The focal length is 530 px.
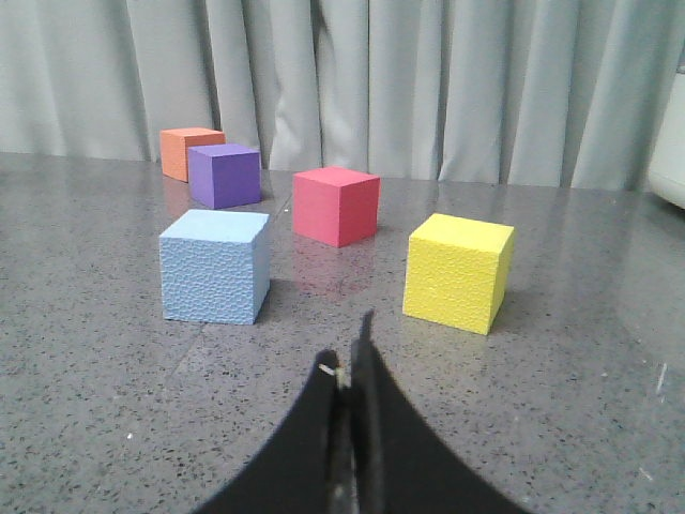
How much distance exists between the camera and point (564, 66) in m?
0.70

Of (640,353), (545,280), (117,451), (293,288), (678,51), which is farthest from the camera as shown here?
(678,51)

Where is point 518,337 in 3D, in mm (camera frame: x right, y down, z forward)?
(119, 62, 351)

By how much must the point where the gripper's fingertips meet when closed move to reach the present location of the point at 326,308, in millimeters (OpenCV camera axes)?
(-12, 14, 261)

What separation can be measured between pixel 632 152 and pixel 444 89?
27.4cm

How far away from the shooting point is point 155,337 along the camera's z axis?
332mm

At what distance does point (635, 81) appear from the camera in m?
0.70

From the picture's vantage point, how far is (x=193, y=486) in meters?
0.22

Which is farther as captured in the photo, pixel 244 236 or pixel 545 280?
pixel 545 280

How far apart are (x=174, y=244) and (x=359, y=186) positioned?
208 millimetres

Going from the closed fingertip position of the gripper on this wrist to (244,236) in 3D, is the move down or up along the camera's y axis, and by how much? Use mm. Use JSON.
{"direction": "up", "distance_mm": 37}

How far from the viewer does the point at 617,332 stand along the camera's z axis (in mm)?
363

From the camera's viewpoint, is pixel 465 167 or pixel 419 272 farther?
pixel 465 167

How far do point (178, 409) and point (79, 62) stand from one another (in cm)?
66.5

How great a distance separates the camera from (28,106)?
79.5cm

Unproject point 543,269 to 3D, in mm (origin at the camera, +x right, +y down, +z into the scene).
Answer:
(179, 22, 464)

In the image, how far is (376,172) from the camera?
2.557 feet

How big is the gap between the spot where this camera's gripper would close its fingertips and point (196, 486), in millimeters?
141

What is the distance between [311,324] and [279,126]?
18.78 inches

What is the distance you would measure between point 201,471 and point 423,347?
0.511ft

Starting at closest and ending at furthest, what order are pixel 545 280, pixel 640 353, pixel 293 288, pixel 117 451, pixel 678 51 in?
1. pixel 117 451
2. pixel 640 353
3. pixel 293 288
4. pixel 545 280
5. pixel 678 51

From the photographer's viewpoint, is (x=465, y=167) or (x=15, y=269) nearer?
(x=15, y=269)

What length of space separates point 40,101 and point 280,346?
2.218ft

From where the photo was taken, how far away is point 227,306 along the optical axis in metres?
0.35

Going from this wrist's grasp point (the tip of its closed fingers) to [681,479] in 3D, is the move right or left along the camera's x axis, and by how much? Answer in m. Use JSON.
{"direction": "right", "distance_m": 0.150}

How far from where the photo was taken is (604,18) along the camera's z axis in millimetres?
686

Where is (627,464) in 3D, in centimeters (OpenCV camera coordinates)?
(13.3, 10.1, 24.5)
